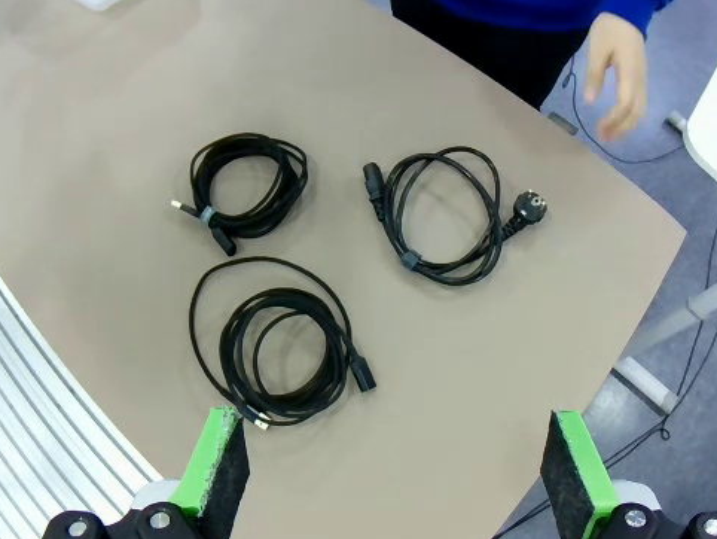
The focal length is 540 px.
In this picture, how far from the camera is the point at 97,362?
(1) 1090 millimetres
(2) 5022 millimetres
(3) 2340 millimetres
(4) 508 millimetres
(4) 508 millimetres
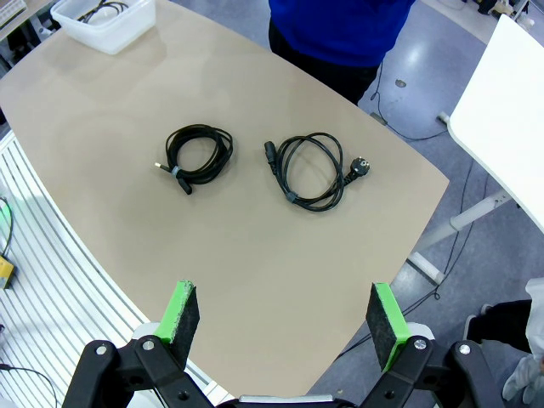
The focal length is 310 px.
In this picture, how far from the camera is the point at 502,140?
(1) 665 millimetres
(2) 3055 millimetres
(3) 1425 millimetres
(1) 665 millimetres
